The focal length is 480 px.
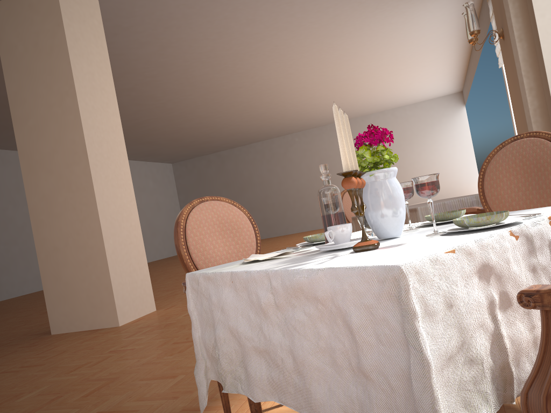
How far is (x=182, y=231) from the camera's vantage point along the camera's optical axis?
6.21ft

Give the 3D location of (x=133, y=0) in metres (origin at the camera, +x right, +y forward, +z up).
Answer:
(-1.90, 6.39, 2.84)

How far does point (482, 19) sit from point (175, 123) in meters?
8.34

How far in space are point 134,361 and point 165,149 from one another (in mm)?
15026

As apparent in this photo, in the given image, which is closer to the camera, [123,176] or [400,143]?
[123,176]

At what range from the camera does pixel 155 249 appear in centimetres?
1885

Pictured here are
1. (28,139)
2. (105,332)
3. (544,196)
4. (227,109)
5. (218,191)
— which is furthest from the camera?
(218,191)

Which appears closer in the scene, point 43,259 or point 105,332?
point 105,332

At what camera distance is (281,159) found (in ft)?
64.0

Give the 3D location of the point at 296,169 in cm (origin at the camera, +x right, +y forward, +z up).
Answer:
(84, 1934, 173)

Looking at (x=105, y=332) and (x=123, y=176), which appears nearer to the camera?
(x=105, y=332)

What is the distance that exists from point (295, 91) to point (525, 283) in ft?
40.3

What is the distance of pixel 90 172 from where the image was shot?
484cm

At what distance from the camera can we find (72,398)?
106 inches

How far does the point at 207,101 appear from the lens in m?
12.1

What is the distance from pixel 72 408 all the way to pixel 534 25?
4009mm

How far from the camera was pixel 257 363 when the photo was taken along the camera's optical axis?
1.11 meters

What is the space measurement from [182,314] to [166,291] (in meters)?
2.42

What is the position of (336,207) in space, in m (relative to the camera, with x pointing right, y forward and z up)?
(0.16, 1.27, 0.01)

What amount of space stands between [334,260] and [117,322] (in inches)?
171

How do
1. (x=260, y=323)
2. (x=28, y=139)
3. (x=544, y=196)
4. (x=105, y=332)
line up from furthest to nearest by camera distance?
(x=28, y=139) > (x=105, y=332) > (x=544, y=196) > (x=260, y=323)

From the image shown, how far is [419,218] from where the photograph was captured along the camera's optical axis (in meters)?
3.14

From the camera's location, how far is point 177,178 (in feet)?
69.4
